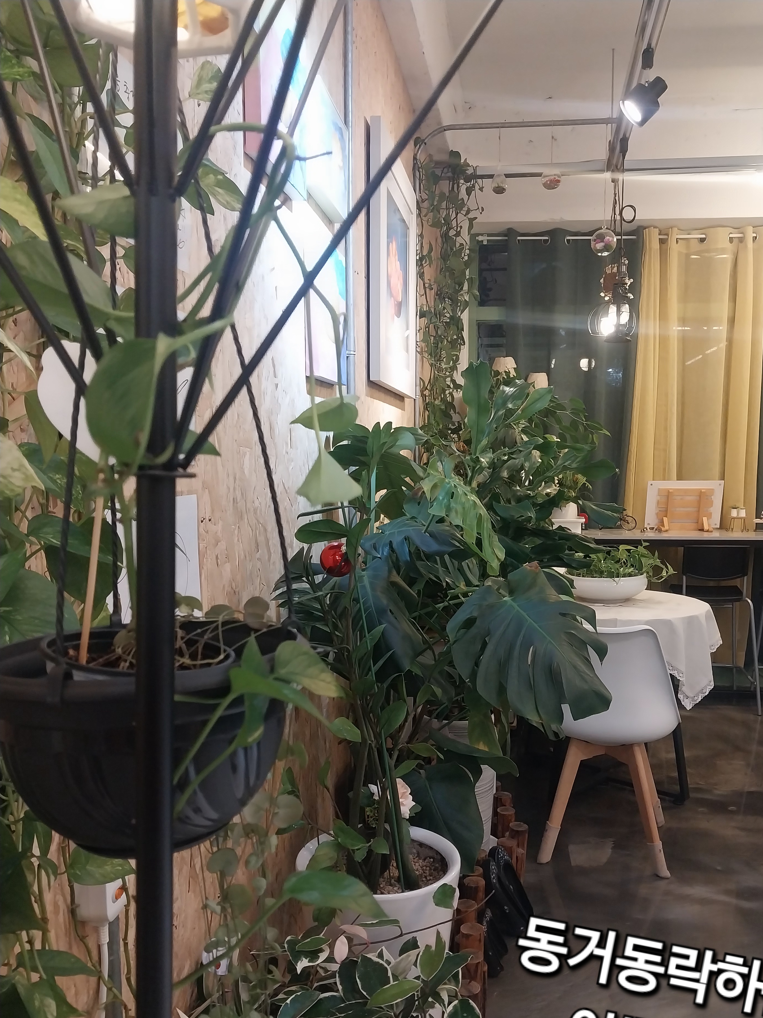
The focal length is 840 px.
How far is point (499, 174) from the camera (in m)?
3.41
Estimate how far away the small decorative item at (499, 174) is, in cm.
343.9
